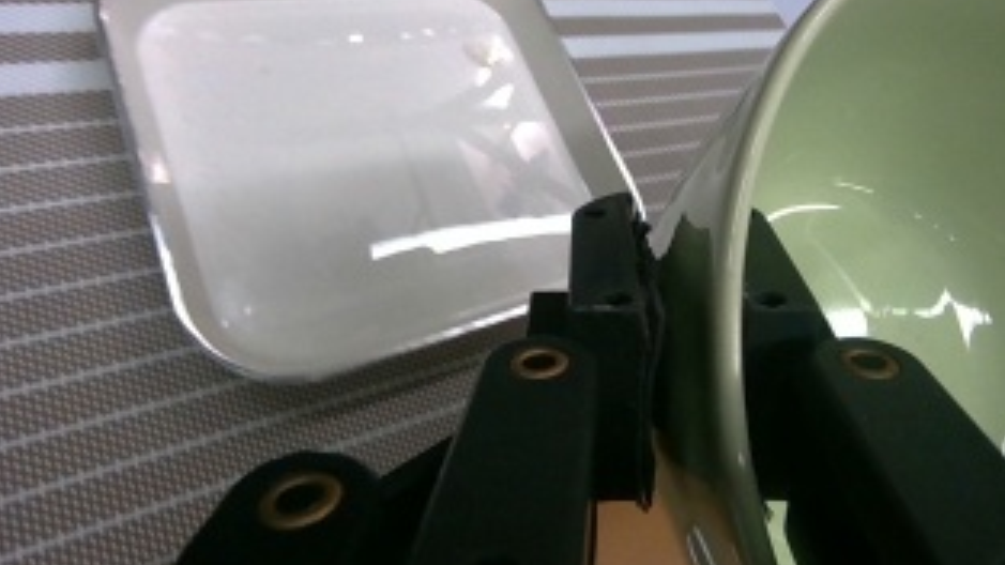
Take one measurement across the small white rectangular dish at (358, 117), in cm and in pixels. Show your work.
True span ≈ 16.0 cm
Edges: (145, 191), (571, 70)
Apparent span = √((571 − 145)² + (191 − 70)²) = 443 px
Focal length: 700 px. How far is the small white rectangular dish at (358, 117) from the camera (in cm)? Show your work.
Distance from the camera = focal length × true span / apparent span = 700 × 16.0 / 443 = 25.3 cm
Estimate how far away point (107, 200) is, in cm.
19.8
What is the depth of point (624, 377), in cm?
7.8
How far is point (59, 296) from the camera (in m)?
0.183
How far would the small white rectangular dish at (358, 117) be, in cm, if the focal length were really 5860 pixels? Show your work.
Distance from the camera = focal length × true span / apparent span = 5860 × 16.0 / 443 = 211.6 cm
